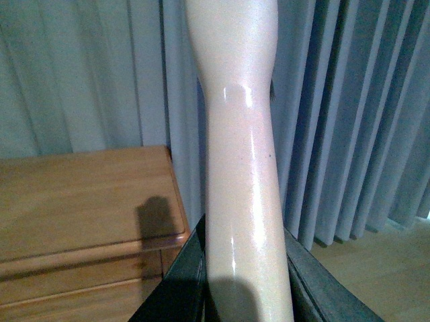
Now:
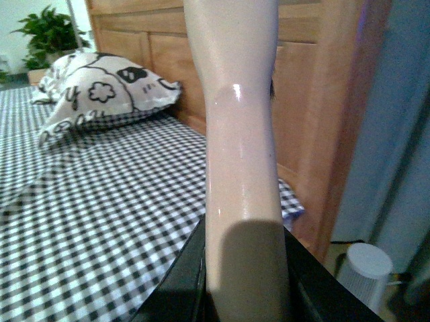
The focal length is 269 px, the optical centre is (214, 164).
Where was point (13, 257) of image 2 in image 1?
out of view
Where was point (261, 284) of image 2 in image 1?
moved
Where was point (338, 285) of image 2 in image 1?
on the gripper
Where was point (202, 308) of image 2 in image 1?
on the gripper
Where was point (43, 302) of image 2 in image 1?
out of view
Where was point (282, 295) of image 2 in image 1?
on the gripper
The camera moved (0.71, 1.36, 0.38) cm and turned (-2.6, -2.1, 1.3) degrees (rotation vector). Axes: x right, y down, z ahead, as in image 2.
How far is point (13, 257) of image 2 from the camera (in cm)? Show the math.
Same point in image 1: out of view, so can't triangulate
Depth by eye ≈ 38.6 cm
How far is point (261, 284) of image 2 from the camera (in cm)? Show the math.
Same point in image 1: it moved, so can't triangulate
Depth by eye ≈ 6.8 cm
